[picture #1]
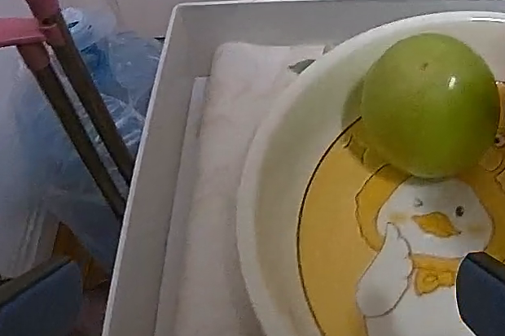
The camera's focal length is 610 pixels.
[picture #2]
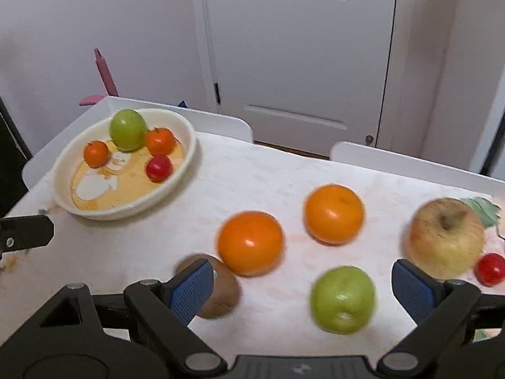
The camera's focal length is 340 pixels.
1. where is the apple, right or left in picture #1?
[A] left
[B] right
B
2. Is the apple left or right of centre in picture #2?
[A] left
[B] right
B
